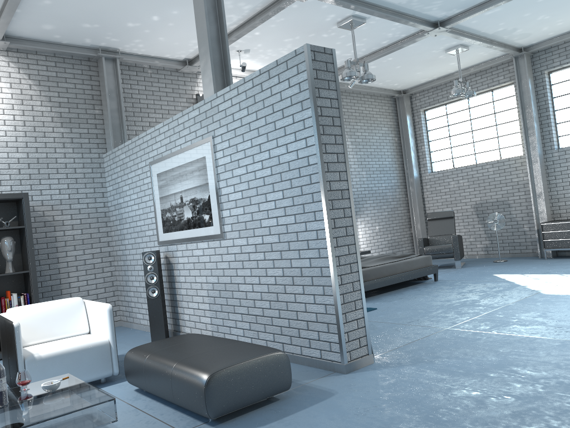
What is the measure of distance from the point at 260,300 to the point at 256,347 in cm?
108

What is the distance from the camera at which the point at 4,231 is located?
6.13m

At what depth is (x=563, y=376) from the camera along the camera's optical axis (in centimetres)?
311

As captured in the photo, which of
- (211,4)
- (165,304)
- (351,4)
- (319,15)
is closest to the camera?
(211,4)

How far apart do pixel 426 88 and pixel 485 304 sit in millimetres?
6765

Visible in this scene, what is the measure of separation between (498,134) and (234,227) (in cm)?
770

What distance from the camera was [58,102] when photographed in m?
6.90

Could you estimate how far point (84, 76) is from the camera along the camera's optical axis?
7161 mm

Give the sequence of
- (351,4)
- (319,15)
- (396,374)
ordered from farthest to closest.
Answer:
(319,15) → (351,4) → (396,374)

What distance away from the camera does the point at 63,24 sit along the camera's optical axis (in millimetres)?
6233

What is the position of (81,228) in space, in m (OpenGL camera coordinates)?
(-2.86, -0.20, -6.93)

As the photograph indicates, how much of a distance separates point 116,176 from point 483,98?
775 centimetres

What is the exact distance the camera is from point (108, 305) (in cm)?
421

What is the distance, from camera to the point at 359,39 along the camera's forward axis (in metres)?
7.93

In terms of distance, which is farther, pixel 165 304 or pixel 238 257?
pixel 165 304

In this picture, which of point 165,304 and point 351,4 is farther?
point 351,4

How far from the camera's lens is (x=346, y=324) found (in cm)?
373

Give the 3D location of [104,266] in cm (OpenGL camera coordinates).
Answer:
(-259, -75, -708)

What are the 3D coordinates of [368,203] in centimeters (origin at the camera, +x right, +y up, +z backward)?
(182, 24, -1079)

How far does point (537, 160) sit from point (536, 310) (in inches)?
203

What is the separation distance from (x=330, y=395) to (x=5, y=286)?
15.4ft

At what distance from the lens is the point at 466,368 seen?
3475 millimetres

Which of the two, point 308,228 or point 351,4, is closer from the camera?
point 308,228
